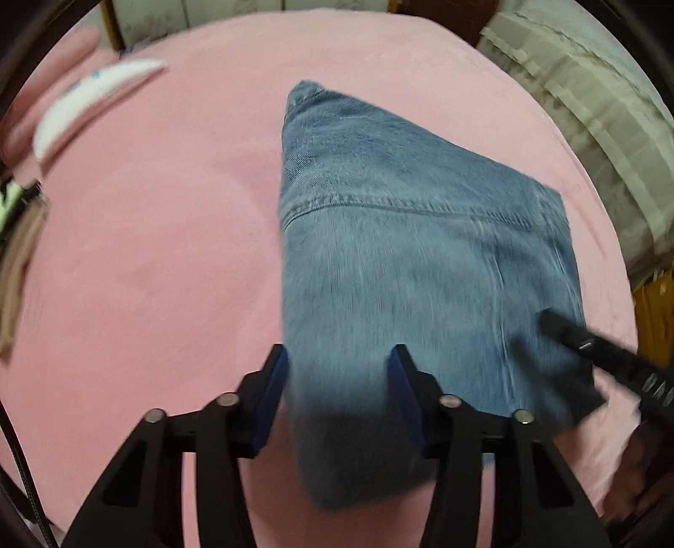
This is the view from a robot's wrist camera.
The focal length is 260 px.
Question: I'd like to know the distance between the spot at (x=296, y=245) and the spot at (x=360, y=161). (in cm)
Answer: 8.3 cm

Question: I'd like to know the distance between the spot at (x=476, y=357) and the spot at (x=415, y=248). (in cm)
Answer: 8.0 cm

Question: I'd like to know the distance between the spot at (x=206, y=93) and the spot at (x=324, y=132). (in cm)
Answer: 23.0 cm

Question: What's the depth of the spot at (x=324, y=132) in this frame? (in cm)
Answer: 19.0 cm

Question: Which sits further from the lens, the spot at (x=206, y=93) or the spot at (x=418, y=261)?
Answer: the spot at (x=206, y=93)

Question: I need to know which is nearer the camera, the spot at (x=476, y=357) or the spot at (x=360, y=161).
Answer: the spot at (x=476, y=357)

Question: What's the range from the camera to the spot at (x=415, y=248)? (in cm)
Answer: 15.7 cm

